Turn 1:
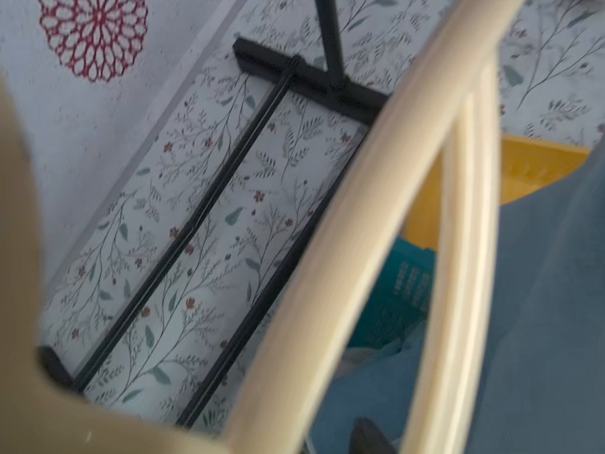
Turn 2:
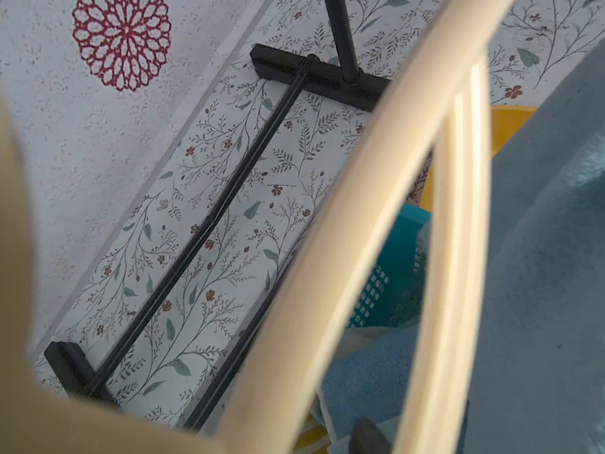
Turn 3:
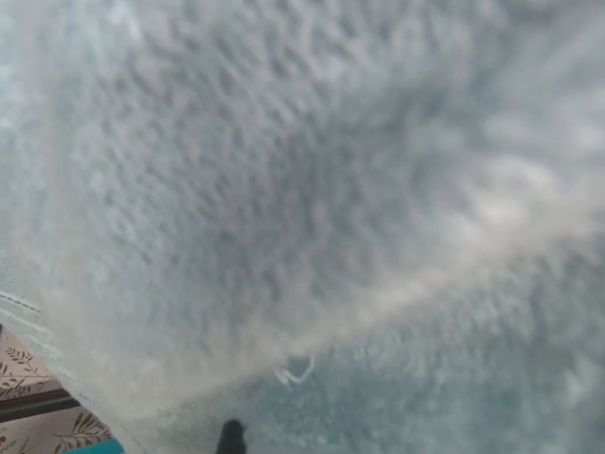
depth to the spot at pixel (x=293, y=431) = 3.9 inches
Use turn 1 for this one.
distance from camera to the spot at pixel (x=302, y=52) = 23.6 inches
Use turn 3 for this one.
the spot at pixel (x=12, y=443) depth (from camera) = 13.1 inches
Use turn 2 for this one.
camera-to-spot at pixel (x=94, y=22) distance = 19.5 inches
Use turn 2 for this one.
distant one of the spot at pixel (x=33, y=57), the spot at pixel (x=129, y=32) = the spot at pixel (x=129, y=32)
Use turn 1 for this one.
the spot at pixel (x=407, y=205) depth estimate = 2.2 inches
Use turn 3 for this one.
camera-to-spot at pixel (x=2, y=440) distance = 13.1 inches
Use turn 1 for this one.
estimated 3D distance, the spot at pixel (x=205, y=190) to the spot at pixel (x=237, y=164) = 2.5 inches
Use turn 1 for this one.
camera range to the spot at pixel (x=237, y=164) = 21.6 inches
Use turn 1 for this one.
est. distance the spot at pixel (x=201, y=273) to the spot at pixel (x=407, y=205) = 19.7 inches
